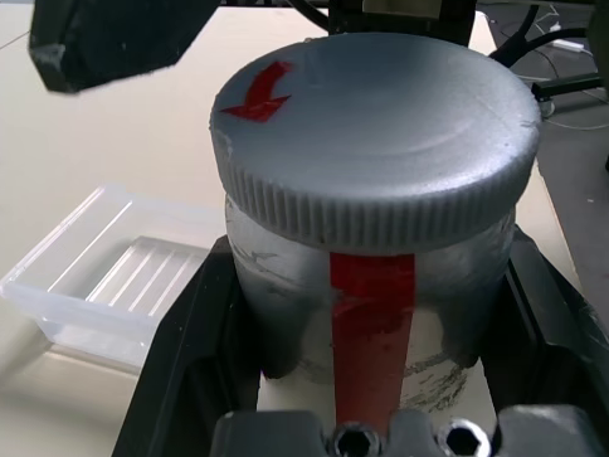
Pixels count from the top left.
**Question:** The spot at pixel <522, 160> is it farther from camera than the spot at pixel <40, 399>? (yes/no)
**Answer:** no

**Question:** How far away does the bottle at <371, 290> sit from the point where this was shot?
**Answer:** approximately 3 in

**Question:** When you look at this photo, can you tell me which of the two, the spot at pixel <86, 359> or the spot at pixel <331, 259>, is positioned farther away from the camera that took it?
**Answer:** the spot at pixel <86, 359>

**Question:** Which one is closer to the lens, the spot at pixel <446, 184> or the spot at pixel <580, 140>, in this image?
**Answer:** the spot at pixel <446, 184>

